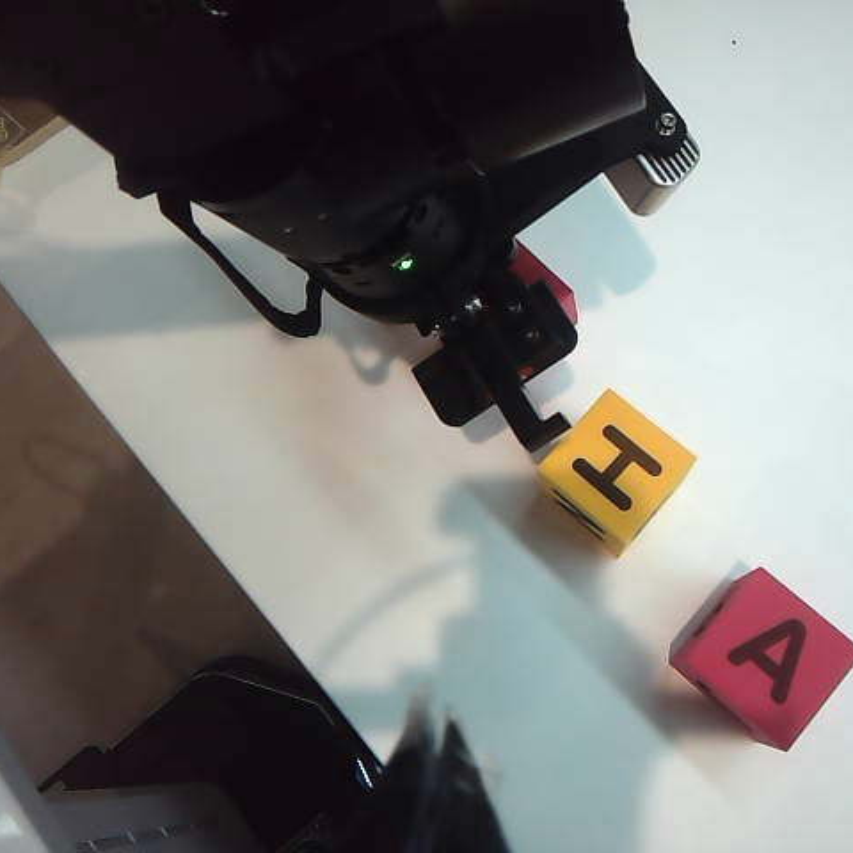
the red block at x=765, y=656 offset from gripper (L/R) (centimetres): right 11
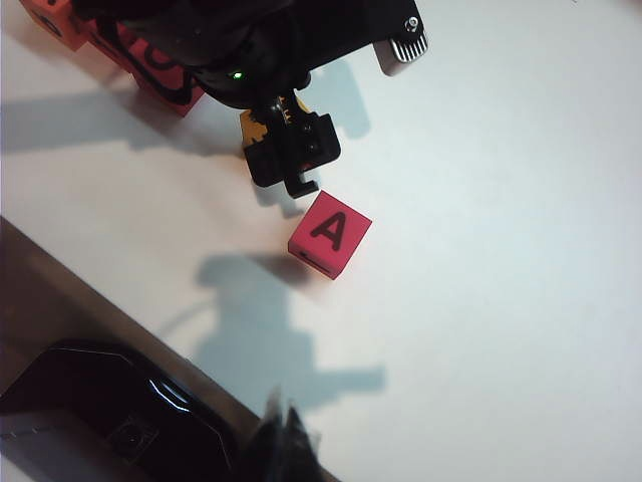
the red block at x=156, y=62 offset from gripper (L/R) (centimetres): left 14
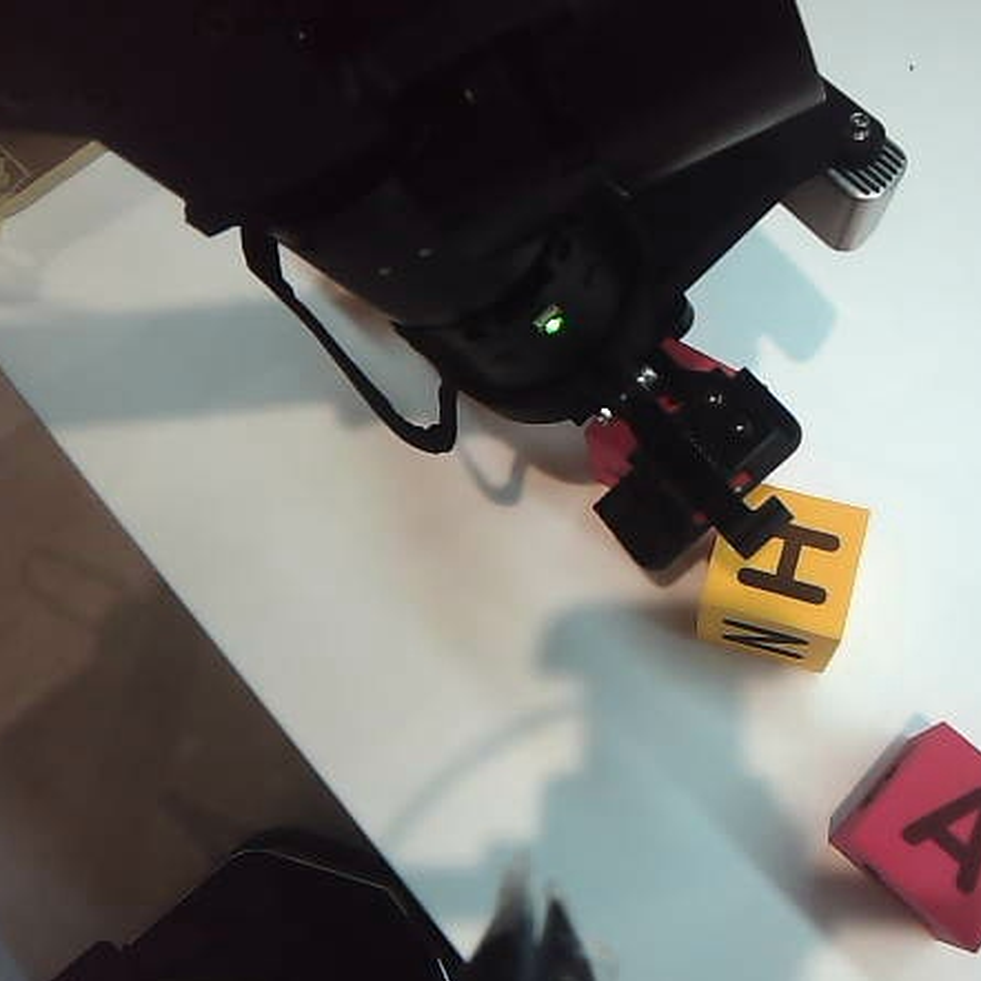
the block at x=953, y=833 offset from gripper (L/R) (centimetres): right 11
